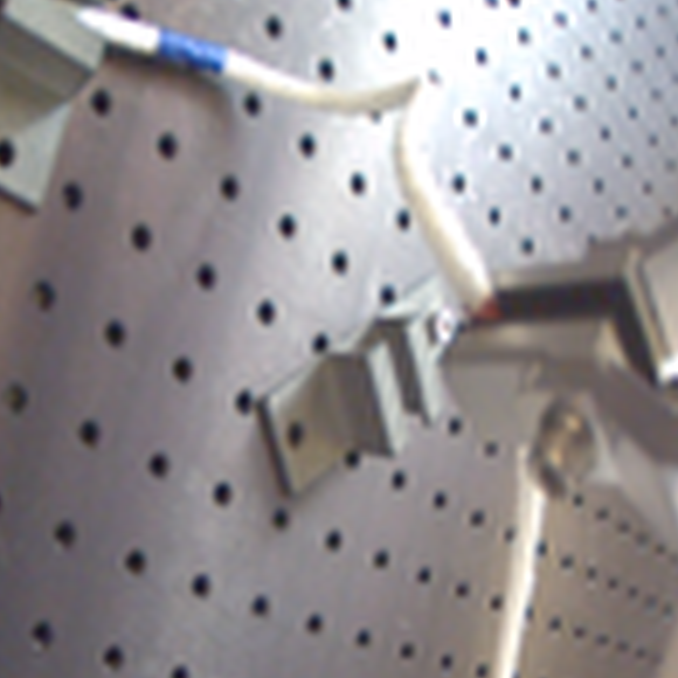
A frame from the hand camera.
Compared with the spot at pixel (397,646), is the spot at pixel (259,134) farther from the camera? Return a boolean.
False
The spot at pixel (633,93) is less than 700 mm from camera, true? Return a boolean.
True
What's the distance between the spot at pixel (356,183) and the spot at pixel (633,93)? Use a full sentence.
The actual distance between the spot at pixel (356,183) and the spot at pixel (633,93) is close to 214 mm.
